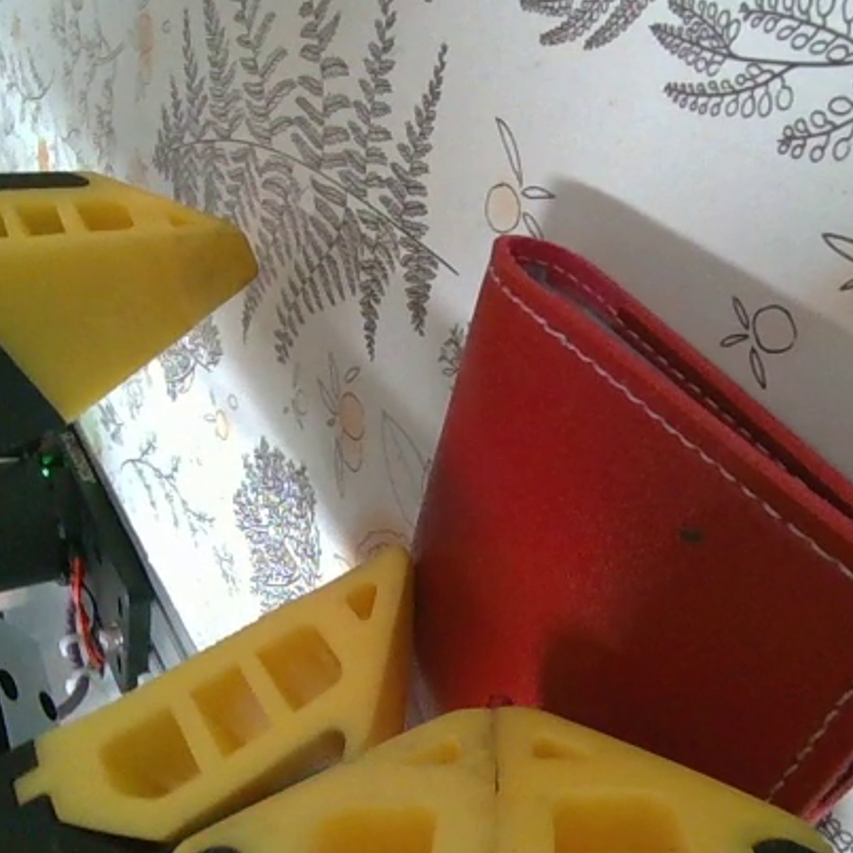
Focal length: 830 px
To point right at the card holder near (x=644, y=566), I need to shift 2 cm right and 2 cm up.
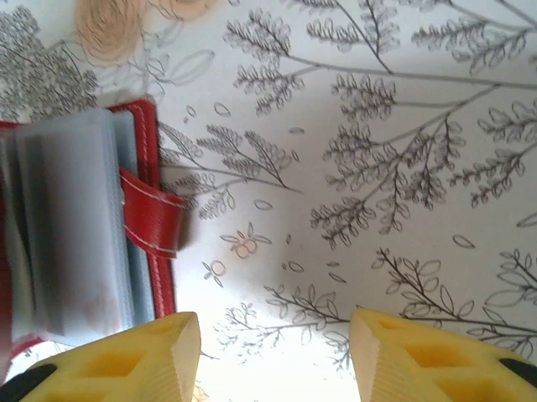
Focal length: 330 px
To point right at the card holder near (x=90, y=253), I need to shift 7 cm left and 0 cm up.
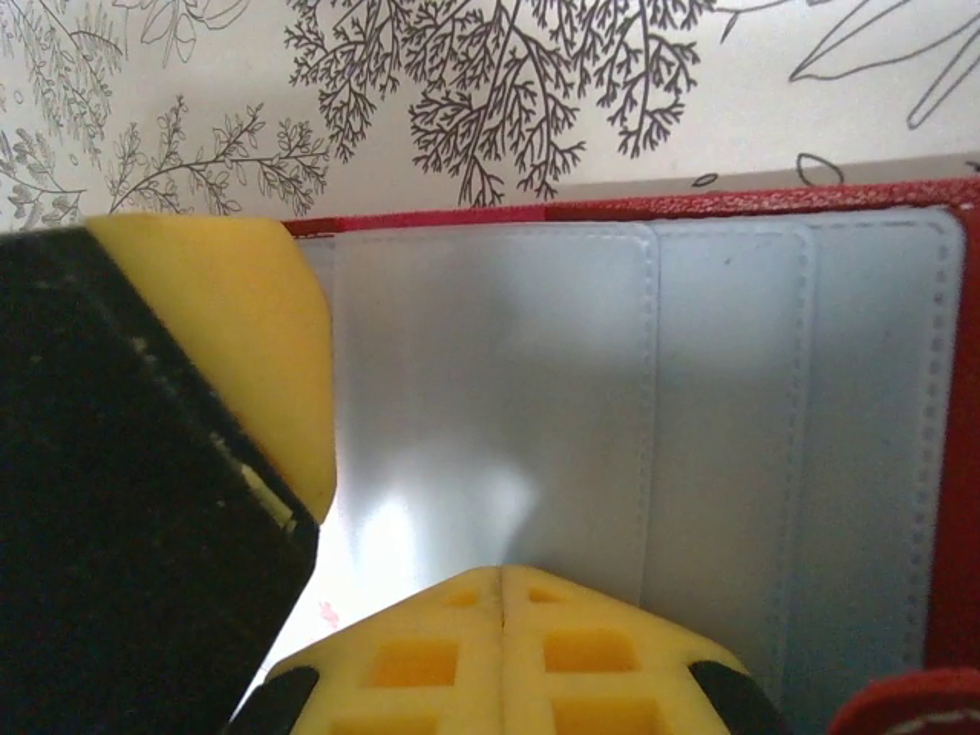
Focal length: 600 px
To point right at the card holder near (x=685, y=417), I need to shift 2 cm right and 3 cm up.
